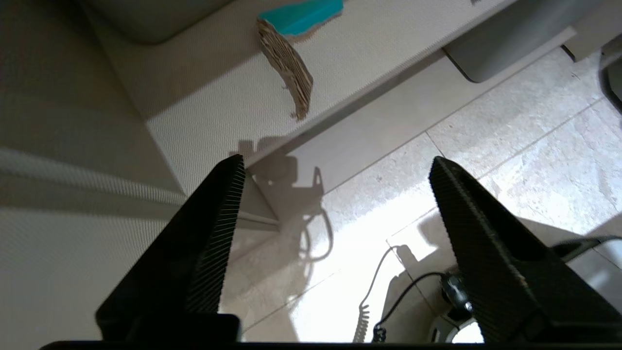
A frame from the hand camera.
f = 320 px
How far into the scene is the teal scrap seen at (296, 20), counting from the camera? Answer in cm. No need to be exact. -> Its depth is about 25 cm.
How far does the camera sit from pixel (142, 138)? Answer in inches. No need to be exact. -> Somewhere near 9 in.
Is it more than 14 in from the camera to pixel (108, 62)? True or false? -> false
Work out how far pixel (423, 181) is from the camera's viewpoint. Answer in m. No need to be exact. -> Roughly 0.69 m from the viewpoint.
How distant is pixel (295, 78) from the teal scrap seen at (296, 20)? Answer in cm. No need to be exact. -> I get 5 cm.
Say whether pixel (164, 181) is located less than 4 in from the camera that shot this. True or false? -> false
